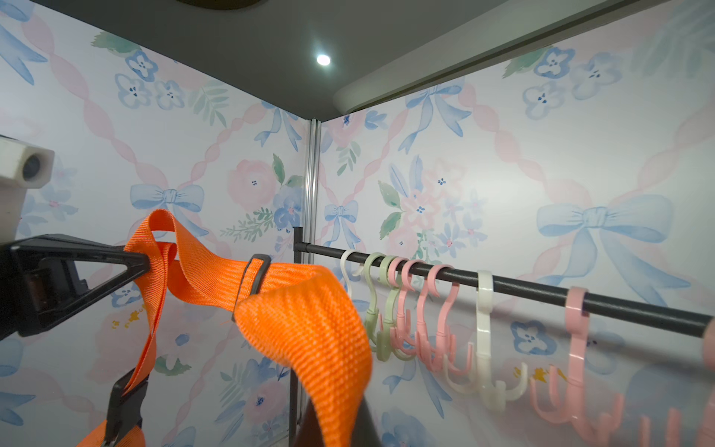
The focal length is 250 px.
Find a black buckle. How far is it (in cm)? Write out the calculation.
Position in the image: (125, 404)
Edge pixels: (108, 405), (140, 410)
Size in the image = sqrt((140 - 108)**2 + (410 - 405)**2) = 32 px
Actual size ~ 3.1 cm
Depth = focal length * actual size / size in the image = 250 * 3.1 / 32 = 24.2 cm
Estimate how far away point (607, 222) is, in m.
0.376
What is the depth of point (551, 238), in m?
0.423
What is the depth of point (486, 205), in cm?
49.6
